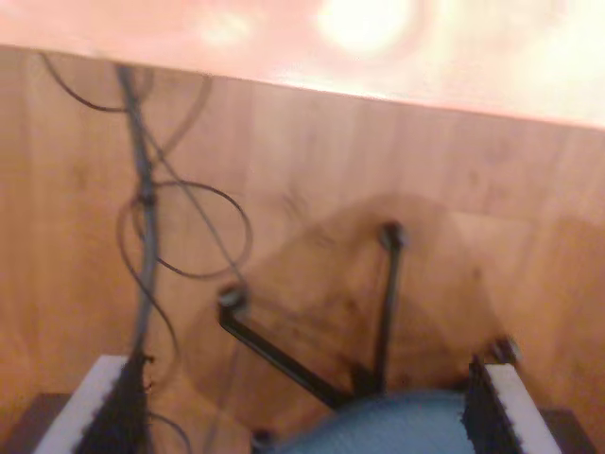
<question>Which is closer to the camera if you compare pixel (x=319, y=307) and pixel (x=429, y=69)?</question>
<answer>pixel (x=429, y=69)</answer>
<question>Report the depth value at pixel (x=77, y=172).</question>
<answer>around 92.3 centimetres</answer>
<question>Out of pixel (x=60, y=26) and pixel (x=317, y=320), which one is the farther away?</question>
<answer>pixel (x=317, y=320)</answer>
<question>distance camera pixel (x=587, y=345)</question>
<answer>around 101.4 centimetres</answer>
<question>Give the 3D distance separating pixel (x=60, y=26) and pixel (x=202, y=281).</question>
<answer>around 74.7 centimetres</answer>
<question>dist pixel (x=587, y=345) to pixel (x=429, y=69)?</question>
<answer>around 88.7 centimetres</answer>
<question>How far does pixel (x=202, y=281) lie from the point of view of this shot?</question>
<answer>around 98.9 centimetres</answer>
